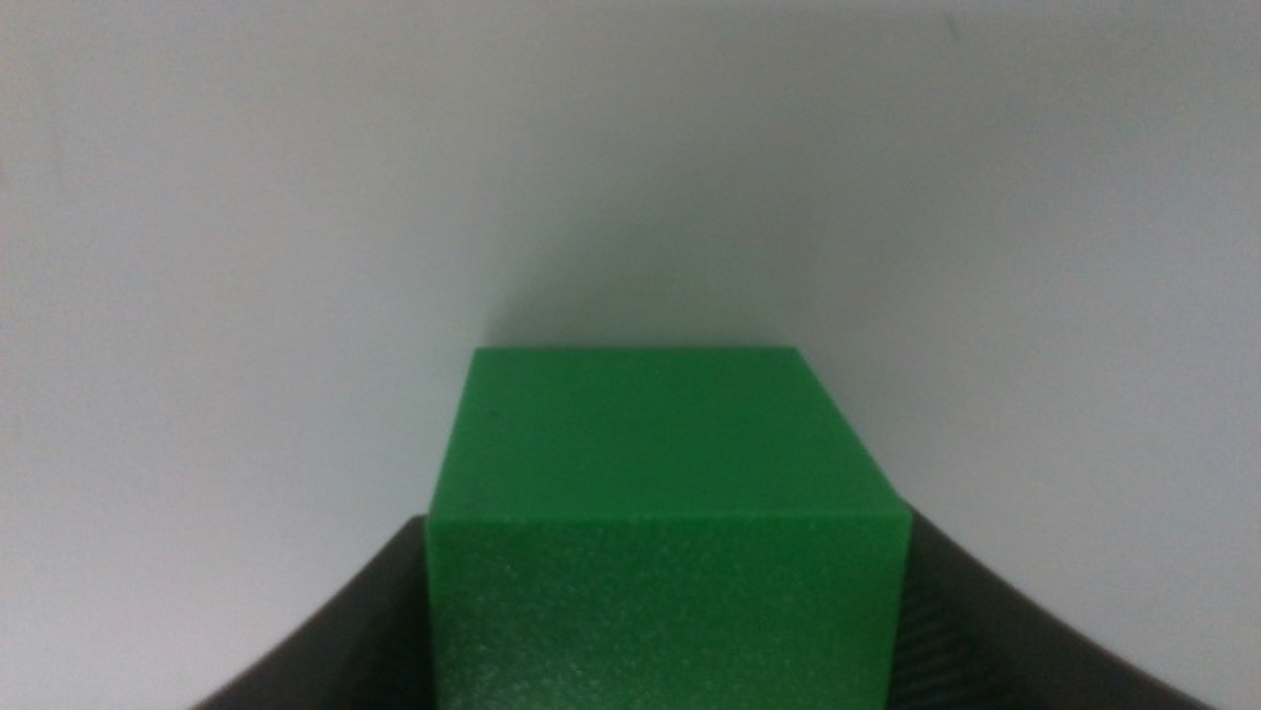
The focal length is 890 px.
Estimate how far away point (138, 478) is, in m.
0.143
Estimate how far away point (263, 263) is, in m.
0.133
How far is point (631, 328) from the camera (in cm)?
14.2
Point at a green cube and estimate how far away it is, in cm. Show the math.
Location: (666, 529)
Edge pixels: (428, 529), (909, 529)
Size in pixels = 909 − 428 = 481 px
Actual size ≈ 5.1 cm
Distance from the camera = focal length × actual size ÷ size in pixels = 890 × 5.1 ÷ 481 = 9.4 cm
